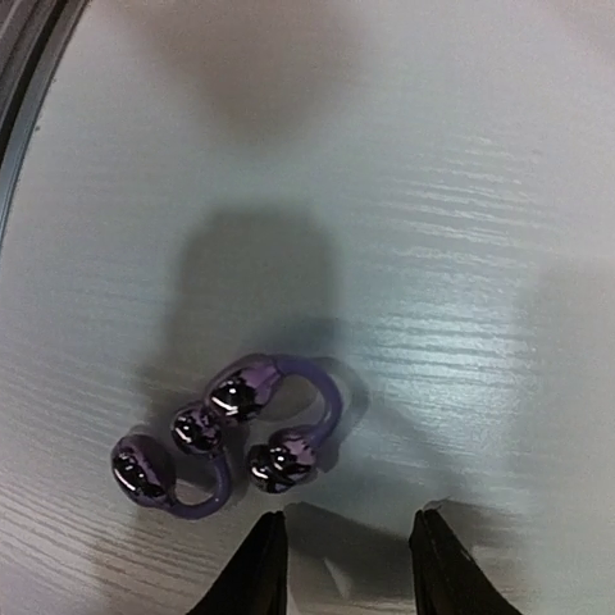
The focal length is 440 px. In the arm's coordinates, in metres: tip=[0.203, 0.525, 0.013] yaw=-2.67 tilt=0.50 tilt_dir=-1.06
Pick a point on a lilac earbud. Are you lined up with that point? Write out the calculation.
Lilac earbud: at (281, 464)
Where the gripper would land: (349, 525)
Offset right in the picture ≈ -0.014 m
Offset up in the picture ≈ 0.018 m
Picture right, in the arm's axes = (cos(yaw), sin(yaw)) = (cos(-2.67), sin(-2.67)) = (-0.891, -0.454)
Picture up, in the arm's axes = (-sin(yaw), cos(yaw)) = (0.454, -0.891)
Move = offset right × picture right + offset up × picture up = -0.014 × (-0.891, -0.454) + 0.018 × (0.454, -0.891) = (0.021, -0.010) m
New position = tip + move = (0.203, 0.525) + (0.021, -0.010) = (0.224, 0.515) m
Length of the move = √(0.021² + (-0.010)²) = 0.023 m
Lined up (within 0.02 m)? 0.023 ≥ 0.02, so no
